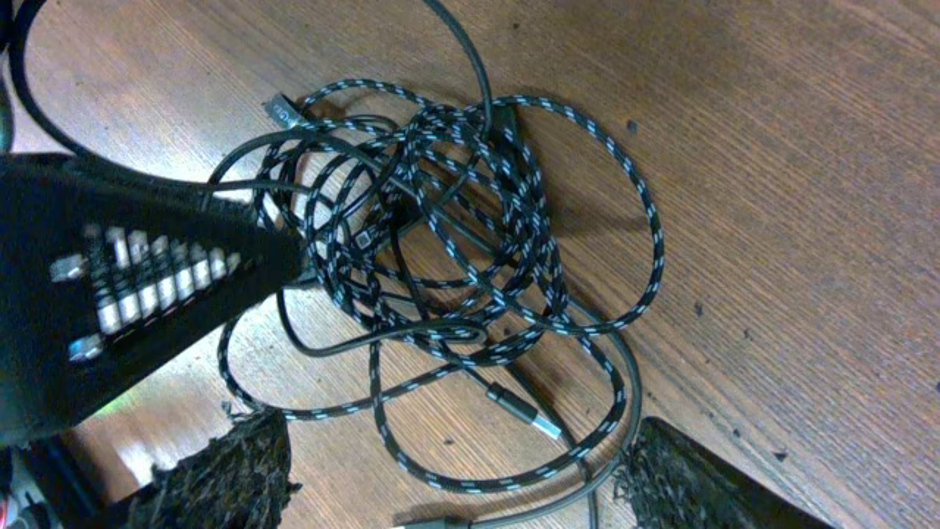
> How far apart are the fingertips and the small plug at x=501, y=396? (in inches) A rough figure will do. Number only.
5
